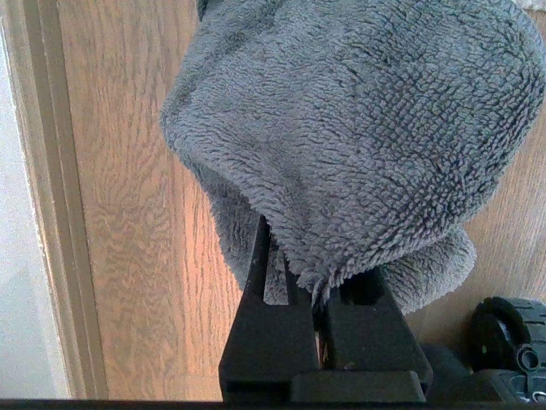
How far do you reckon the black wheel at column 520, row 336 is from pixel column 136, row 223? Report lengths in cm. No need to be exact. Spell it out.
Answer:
fifty-one centimetres
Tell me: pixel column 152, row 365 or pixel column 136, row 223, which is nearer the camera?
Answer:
pixel column 136, row 223
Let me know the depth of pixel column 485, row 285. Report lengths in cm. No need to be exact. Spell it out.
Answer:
fifty-five centimetres
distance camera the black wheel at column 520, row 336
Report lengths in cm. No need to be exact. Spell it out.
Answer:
forty-four centimetres
